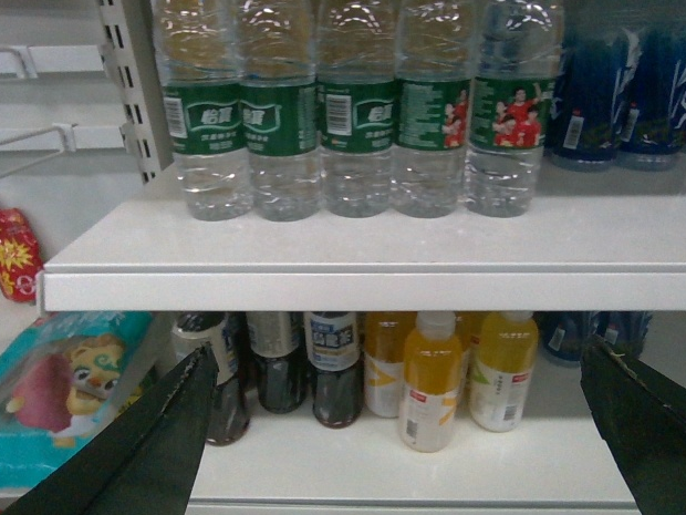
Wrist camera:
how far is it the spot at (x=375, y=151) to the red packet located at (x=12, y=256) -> 65.0 cm
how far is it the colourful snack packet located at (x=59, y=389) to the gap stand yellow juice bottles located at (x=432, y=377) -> 41.3 cm
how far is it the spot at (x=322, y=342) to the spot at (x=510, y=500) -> 26.7 cm
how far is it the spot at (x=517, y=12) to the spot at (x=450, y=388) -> 35.7 cm
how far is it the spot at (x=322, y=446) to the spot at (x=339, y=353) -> 13.0 cm
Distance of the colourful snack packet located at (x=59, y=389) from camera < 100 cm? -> yes
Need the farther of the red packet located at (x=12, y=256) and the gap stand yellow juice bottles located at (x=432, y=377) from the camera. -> the red packet
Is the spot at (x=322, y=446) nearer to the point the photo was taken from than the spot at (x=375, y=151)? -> no
